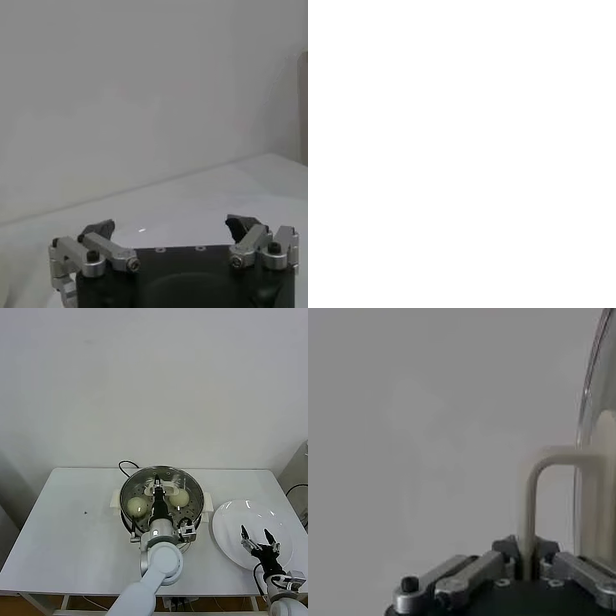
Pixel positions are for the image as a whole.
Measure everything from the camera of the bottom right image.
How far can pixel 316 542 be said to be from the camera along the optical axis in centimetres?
57.7

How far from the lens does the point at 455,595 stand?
6.00 inches

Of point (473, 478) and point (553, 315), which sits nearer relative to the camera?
point (553, 315)

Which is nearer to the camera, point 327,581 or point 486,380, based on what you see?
point 486,380

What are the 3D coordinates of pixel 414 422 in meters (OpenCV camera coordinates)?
(-0.063, -0.053, 0.519)

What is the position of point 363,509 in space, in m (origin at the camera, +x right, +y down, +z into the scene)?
(-0.139, 0.067, 0.554)

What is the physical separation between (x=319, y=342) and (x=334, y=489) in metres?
0.201

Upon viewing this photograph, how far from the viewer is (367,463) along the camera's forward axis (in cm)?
53.8

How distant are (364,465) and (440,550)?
0.161 metres

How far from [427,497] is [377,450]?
0.095m

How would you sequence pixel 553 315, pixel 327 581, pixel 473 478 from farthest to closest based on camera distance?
pixel 327 581, pixel 473 478, pixel 553 315

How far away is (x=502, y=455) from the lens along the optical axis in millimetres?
517

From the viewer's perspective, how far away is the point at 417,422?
0.518m

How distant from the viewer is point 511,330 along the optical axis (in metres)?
0.484

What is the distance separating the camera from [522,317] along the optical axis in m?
0.480

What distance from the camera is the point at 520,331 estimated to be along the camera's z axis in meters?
0.484

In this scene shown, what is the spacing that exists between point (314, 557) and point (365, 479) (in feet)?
0.485

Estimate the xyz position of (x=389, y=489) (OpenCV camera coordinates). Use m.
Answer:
(-0.100, 0.039, 0.542)

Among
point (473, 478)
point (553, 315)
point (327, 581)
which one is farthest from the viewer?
point (327, 581)

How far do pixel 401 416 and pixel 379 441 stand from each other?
47 mm

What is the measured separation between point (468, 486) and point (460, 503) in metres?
0.027

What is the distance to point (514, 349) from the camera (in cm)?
48.9

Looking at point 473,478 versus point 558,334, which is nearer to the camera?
point 558,334
